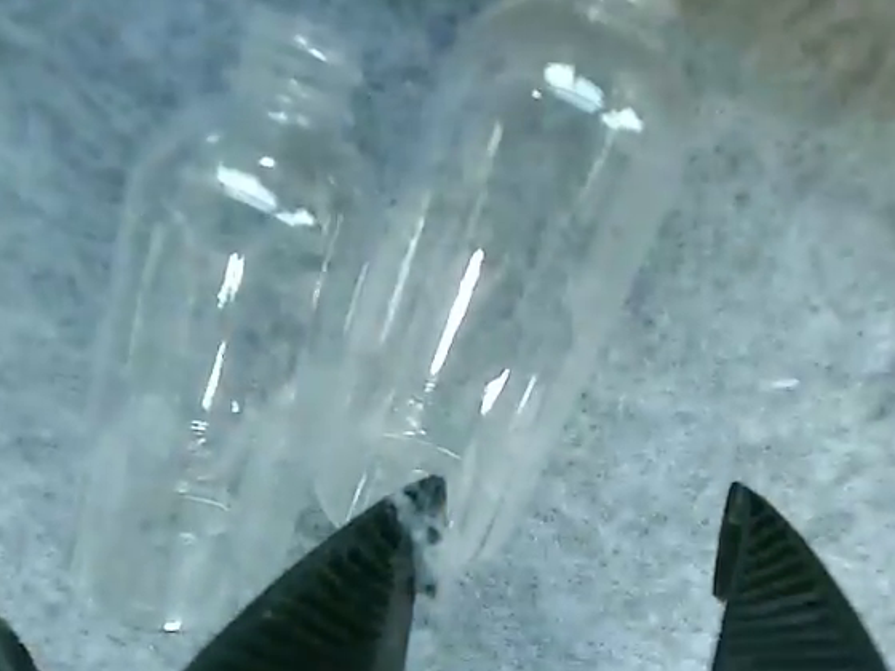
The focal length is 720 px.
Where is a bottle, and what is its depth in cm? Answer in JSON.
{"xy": [237, 251], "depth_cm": 14.6}
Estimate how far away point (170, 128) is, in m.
0.14
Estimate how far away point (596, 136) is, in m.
0.14
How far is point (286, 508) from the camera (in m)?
0.17
